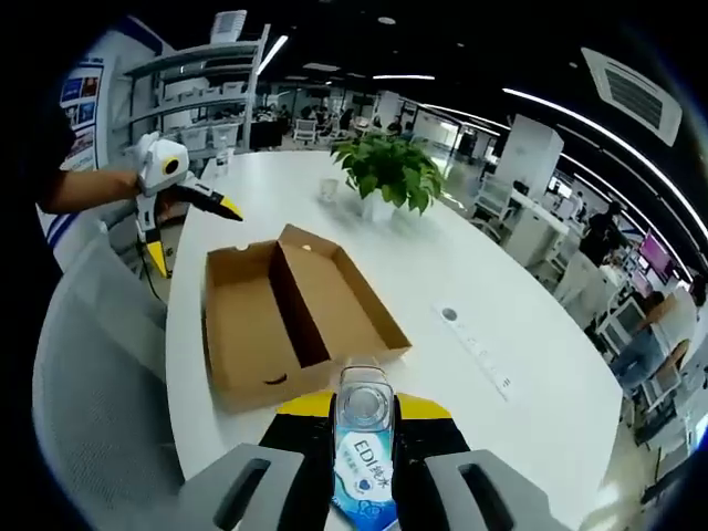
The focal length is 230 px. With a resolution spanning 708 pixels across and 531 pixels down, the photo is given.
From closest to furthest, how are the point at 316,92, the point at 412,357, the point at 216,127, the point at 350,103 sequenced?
the point at 412,357
the point at 216,127
the point at 316,92
the point at 350,103

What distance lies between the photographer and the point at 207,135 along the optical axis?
145.1cm

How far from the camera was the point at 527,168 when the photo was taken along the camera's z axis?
3.791 meters

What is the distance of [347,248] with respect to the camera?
0.641m

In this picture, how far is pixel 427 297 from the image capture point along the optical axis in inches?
21.97

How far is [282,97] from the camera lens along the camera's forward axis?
13.590ft

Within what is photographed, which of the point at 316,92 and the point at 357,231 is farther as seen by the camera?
the point at 316,92

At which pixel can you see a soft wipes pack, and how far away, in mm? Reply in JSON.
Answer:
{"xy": [363, 454], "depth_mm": 244}

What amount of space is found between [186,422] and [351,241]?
59.3 centimetres

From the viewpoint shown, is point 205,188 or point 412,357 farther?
point 412,357

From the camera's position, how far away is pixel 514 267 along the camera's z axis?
829mm

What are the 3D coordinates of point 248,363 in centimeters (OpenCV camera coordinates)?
(-18.8, 12.9, 33.3)

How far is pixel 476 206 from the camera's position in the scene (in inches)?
117.41

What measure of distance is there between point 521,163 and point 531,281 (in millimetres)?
4946

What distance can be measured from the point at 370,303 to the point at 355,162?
45.9cm

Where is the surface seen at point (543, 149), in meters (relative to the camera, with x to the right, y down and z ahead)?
(3.877, -2.905, 3.318)

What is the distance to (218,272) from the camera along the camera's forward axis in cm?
41.4

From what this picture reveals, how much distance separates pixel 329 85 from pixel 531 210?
5382 mm
